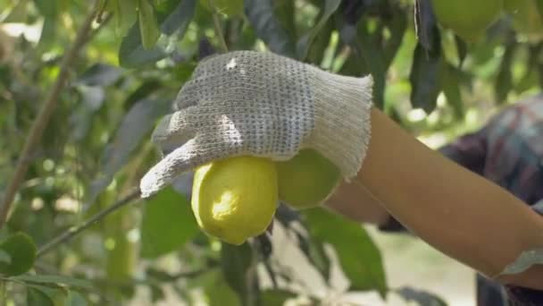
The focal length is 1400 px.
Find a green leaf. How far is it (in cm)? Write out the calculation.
Position in the image: (127, 140)
Edge pixels: (86, 201), (160, 99)
Span in pixels = sqrt((160 - 86)^2 + (201 - 99)^2) = 126 px
True span: about 12.6 cm
Distance from the camera = focal length * true span / span in pixels = 1400 * 12.6 / 126 = 140.0 cm
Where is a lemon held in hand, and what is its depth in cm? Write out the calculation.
Position in the image: (235, 198)
Edge pixels: (200, 226), (274, 165)
Span in pixels = sqrt((274 - 200)^2 + (226 - 165)^2) = 96 px
True span: about 7.1 cm
Distance from the camera = focal length * true span / span in pixels = 1400 * 7.1 / 96 = 103.5 cm
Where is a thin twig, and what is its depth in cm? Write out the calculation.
Position in the image: (87, 223)
Edge pixels: (36, 254), (138, 191)
Span in pixels = sqrt((138 - 36)^2 + (254 - 191)^2) = 120 px
True span: about 11.6 cm
Distance from the camera = focal length * true span / span in pixels = 1400 * 11.6 / 120 = 135.3 cm
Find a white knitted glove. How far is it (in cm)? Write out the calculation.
Position in the image: (262, 115)
Edge pixels: (156, 128), (371, 103)
Span in pixels = sqrt((371 - 156)^2 + (128 - 103)^2) = 216 px
True span: about 16.3 cm
Distance from the camera = focal length * true span / span in pixels = 1400 * 16.3 / 216 = 105.6 cm
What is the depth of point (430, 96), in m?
1.313
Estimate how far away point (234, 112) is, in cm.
105.7
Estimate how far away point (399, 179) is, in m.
1.109
